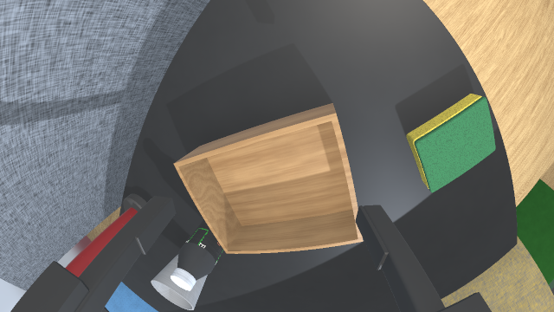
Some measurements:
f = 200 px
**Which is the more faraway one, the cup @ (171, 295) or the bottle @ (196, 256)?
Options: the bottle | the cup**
the cup

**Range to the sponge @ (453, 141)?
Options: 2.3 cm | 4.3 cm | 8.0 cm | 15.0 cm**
15.0 cm

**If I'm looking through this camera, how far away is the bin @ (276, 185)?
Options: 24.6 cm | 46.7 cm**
24.6 cm

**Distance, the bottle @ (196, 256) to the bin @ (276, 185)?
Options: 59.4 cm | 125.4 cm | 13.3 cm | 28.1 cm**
13.3 cm

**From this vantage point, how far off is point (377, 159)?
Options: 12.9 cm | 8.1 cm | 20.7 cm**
20.7 cm

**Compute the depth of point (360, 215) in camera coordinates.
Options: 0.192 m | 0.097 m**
0.097 m

